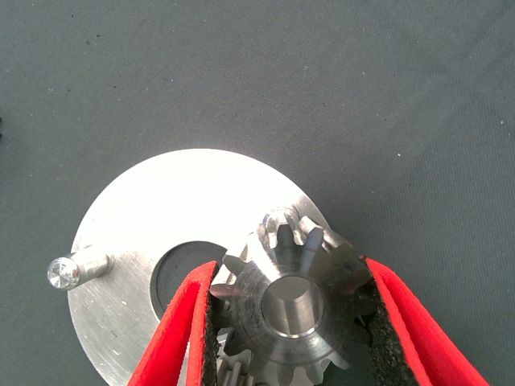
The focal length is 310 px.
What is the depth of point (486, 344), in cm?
14.4
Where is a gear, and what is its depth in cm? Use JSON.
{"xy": [270, 281], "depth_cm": 7.5}
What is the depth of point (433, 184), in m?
0.142
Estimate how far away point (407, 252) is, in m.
0.144
